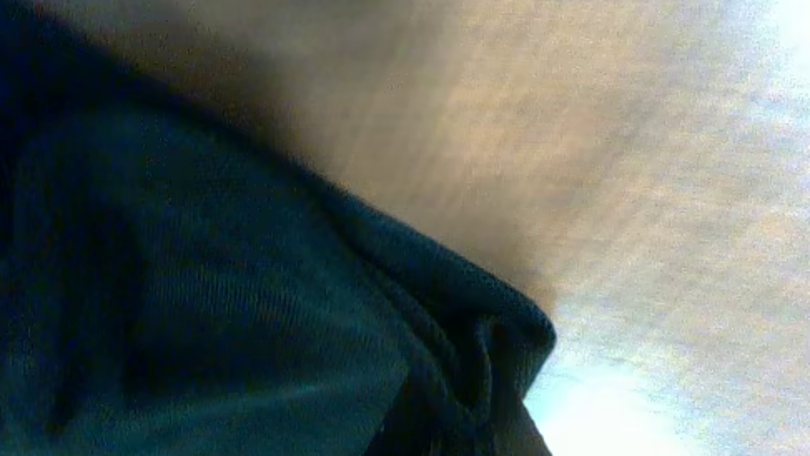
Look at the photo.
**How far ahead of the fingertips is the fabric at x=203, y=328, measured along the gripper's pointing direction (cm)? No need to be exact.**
3 cm or so.

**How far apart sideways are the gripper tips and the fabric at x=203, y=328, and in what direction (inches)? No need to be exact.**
2 in left, more or less.

